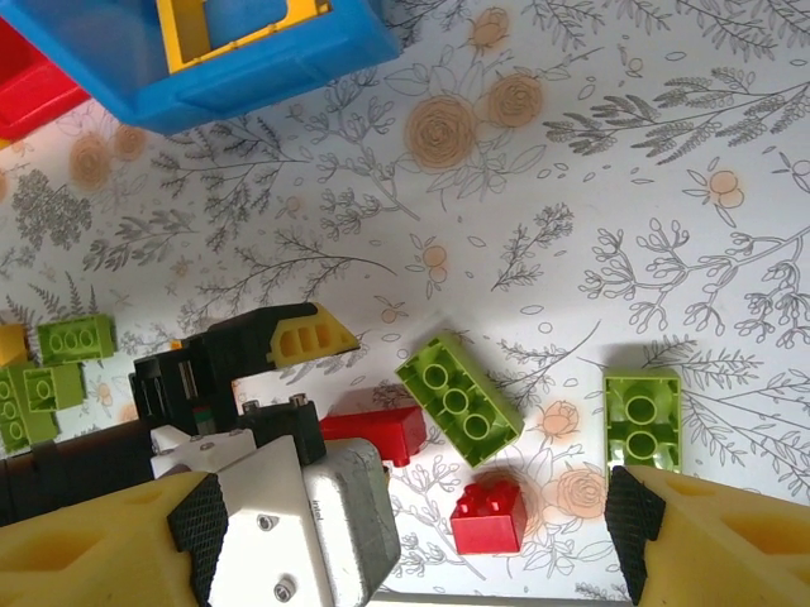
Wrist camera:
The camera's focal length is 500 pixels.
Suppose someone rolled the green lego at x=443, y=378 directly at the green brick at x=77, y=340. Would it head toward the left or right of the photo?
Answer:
left
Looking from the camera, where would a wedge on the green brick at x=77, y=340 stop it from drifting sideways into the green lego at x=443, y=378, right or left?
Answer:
right
